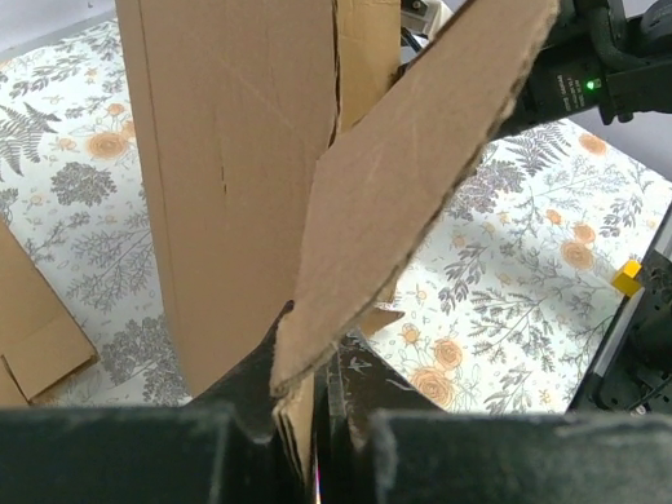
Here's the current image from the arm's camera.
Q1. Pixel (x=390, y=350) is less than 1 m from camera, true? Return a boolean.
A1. true

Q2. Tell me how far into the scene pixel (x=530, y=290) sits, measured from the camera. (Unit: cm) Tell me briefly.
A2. Along the camera's viewing axis, pixel (x=530, y=290) is 58.6 cm out.

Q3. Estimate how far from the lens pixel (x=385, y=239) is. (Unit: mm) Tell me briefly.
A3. The z-distance from the camera to pixel (x=385, y=239) is 72 mm.

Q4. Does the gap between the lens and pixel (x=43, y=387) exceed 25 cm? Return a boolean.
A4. true

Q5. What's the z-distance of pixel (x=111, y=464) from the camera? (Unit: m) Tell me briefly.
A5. The depth of pixel (x=111, y=464) is 0.031 m.

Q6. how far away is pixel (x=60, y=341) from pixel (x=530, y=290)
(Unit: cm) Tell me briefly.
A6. The segment joining pixel (x=530, y=290) and pixel (x=60, y=341) has a length of 44.9 cm.

